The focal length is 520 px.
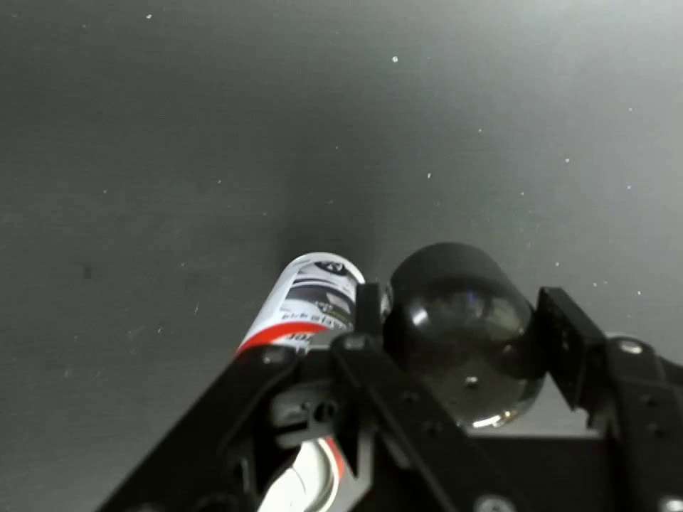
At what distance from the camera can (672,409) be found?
0.298 ft

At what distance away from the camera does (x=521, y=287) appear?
288 millimetres

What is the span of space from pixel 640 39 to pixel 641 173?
2.54 inches

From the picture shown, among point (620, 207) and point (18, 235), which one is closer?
point (620, 207)

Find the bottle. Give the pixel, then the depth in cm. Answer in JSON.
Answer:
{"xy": [304, 301], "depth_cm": 23.3}

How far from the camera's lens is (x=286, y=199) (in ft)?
0.932

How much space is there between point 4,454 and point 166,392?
136 mm

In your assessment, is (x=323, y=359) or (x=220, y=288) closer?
(x=323, y=359)

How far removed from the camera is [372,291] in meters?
0.153

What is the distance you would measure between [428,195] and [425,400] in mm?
192

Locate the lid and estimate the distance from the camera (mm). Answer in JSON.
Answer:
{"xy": [457, 321], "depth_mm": 148}

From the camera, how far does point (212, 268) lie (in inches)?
11.99

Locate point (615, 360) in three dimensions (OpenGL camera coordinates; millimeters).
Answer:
(62, -24, -114)

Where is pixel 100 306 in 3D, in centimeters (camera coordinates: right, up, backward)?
(-14.4, -3.0, -32.2)

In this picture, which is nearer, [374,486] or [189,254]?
[374,486]

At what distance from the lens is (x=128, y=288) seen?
0.315 metres

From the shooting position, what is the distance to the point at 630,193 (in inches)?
10.35

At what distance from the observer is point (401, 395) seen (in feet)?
0.314

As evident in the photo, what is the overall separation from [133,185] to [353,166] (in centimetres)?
12.1
